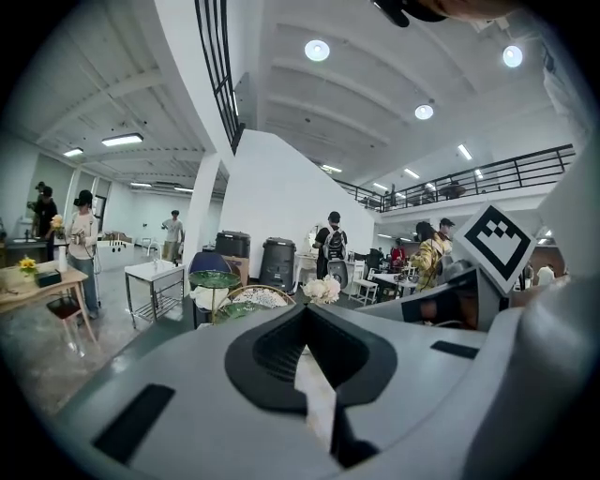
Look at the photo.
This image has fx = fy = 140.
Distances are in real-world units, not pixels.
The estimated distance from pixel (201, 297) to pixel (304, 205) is 270 cm.
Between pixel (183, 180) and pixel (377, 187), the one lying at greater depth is pixel (377, 187).
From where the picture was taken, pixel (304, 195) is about 322 cm away.
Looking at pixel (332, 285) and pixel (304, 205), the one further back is pixel (304, 205).
